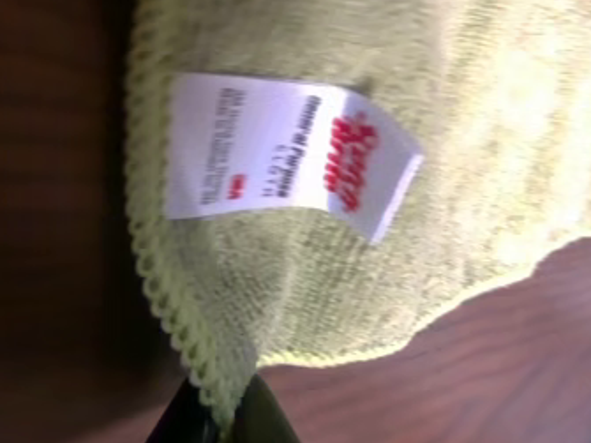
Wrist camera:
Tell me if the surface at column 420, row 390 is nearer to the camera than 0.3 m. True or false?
True.

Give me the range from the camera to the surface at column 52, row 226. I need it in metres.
It's roughly 0.070 m from the lens.

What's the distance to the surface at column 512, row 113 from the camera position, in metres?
Maybe 0.153 m.

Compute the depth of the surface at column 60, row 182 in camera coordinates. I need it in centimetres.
The camera is 6.8 cm from the surface at column 60, row 182.

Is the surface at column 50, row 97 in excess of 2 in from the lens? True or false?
True.

